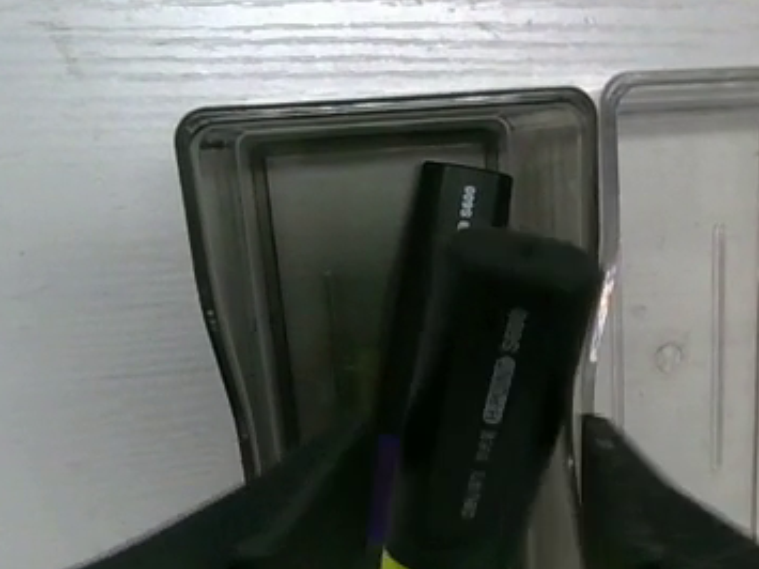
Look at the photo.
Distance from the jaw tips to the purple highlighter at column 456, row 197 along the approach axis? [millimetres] 82 mm
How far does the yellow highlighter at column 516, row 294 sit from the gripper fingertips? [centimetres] 3.4 cm
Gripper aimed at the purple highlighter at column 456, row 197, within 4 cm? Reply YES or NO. YES
